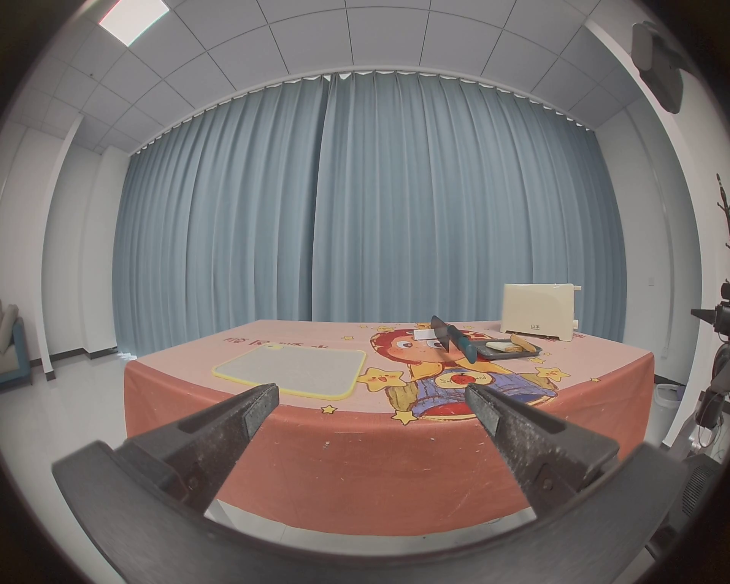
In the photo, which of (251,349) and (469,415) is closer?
(469,415)

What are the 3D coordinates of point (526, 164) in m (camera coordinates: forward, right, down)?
(1.176, 1.339, -1.071)

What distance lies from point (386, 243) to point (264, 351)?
3.416 feet

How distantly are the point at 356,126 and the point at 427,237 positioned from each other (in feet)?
3.371

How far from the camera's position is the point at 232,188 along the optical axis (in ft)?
4.311

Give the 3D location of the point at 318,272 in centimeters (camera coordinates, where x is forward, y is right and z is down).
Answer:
(126.4, -30.4, -13.1)

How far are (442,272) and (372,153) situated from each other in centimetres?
98.9

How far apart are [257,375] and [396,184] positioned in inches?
53.70

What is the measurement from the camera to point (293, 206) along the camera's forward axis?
127.5cm

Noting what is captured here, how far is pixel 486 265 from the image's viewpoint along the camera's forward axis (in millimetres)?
1255

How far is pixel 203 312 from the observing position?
137.4 centimetres

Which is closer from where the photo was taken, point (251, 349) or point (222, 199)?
point (251, 349)

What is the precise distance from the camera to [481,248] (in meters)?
1.257

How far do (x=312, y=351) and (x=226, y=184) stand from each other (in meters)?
1.717

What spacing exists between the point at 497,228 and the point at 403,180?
75.7 centimetres

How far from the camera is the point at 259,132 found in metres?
1.291

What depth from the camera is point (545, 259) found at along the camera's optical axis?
1.210 m

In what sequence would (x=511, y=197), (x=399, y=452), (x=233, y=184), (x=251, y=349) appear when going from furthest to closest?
(x=233, y=184), (x=511, y=197), (x=251, y=349), (x=399, y=452)

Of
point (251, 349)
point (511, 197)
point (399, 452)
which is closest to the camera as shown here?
point (399, 452)

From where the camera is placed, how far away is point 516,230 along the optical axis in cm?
122.1

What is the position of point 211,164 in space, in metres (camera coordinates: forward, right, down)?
(1.299, -1.382, -1.157)

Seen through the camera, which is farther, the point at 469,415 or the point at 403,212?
the point at 403,212

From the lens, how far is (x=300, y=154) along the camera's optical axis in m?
1.259
